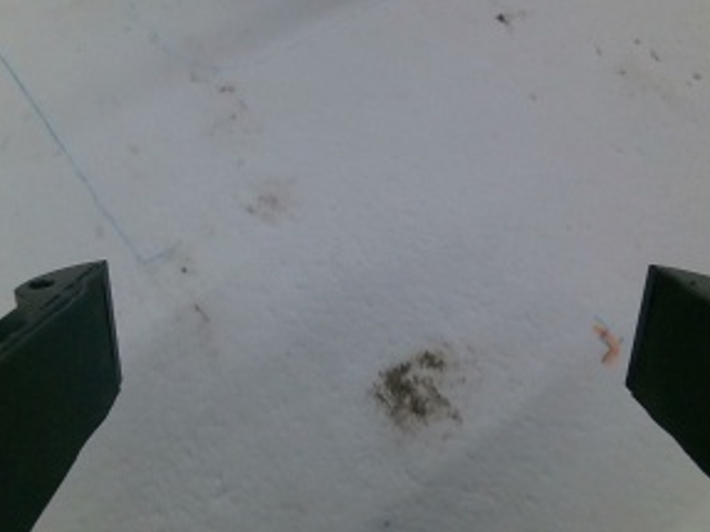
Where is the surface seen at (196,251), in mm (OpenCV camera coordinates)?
(-49, -5, 162)

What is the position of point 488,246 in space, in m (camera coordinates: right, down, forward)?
(0.040, -0.006, 0.167)

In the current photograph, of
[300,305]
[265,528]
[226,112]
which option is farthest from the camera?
[226,112]

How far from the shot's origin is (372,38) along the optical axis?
0.21 m

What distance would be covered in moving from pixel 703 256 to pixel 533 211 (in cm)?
5.1

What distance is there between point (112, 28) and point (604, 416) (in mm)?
222

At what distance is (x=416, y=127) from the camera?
189 millimetres

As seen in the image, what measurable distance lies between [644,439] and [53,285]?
5.58 inches

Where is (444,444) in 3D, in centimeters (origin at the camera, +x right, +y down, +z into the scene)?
(2.2, 4.5, 13.9)

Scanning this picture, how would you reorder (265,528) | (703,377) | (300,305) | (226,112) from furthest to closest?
(226,112) > (300,305) > (265,528) > (703,377)

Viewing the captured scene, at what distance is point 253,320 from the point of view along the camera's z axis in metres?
0.15

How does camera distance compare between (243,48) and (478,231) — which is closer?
(478,231)

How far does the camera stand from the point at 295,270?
16.1 centimetres

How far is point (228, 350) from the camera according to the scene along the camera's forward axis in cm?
14.8

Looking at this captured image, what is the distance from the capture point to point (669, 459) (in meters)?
0.14

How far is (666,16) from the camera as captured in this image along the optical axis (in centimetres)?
22.2

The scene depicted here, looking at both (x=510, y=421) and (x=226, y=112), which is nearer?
(x=510, y=421)

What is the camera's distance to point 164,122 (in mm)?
187

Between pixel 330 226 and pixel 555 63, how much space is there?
112mm

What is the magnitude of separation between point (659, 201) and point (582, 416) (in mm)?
79

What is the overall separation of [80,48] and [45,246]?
0.301 ft

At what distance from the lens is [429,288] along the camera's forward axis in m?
0.16

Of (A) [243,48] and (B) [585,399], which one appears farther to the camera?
(A) [243,48]
